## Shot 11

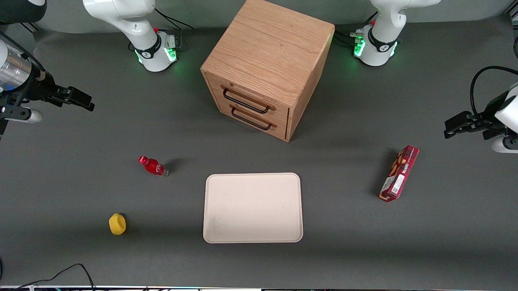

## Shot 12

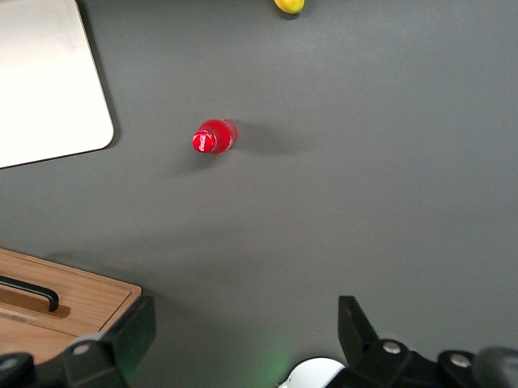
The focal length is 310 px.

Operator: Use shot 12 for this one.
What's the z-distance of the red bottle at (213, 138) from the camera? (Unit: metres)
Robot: 0.412 metres.
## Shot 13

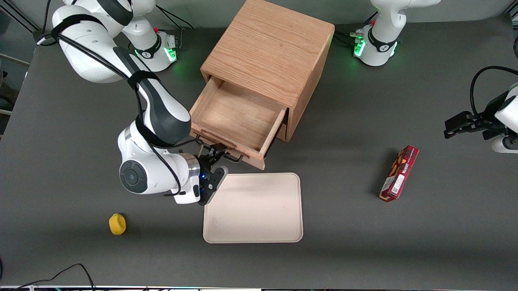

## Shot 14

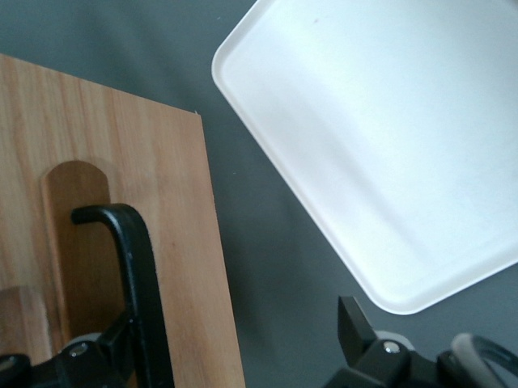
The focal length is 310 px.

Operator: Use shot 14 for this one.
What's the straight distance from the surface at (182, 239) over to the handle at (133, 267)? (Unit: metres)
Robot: 0.075 metres.
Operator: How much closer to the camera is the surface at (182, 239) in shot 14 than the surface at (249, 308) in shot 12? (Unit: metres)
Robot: 0.457 metres.
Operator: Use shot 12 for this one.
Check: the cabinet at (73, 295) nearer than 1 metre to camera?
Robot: Yes.
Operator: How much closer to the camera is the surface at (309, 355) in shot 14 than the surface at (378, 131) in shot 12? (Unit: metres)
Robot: 0.193 metres.
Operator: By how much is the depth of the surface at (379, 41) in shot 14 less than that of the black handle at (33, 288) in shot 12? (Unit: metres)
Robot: 0.204 metres.
